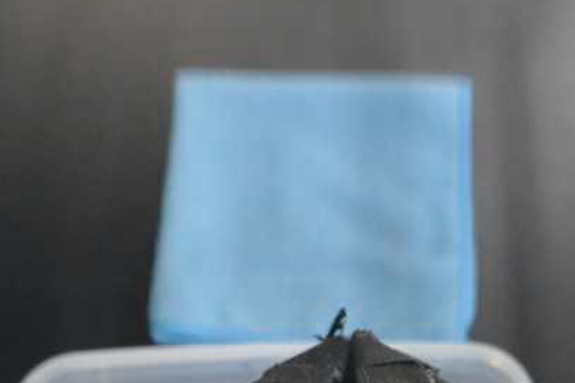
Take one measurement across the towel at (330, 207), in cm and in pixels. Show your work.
Physical span ≈ 15.4 cm
Endpoints: (162, 207), (473, 207)
Span in the image = 473 − 162 = 311 px
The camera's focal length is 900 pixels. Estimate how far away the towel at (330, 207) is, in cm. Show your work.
Distance from the camera = focal length × physical span / span in the image = 900 × 15.4 / 311 = 44.6 cm
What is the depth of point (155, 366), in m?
0.372
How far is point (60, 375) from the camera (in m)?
0.361
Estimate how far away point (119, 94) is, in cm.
48.9
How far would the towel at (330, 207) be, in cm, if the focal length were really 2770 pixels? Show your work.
Distance from the camera = focal length × physical span / span in the image = 2770 × 15.4 / 311 = 137.2 cm
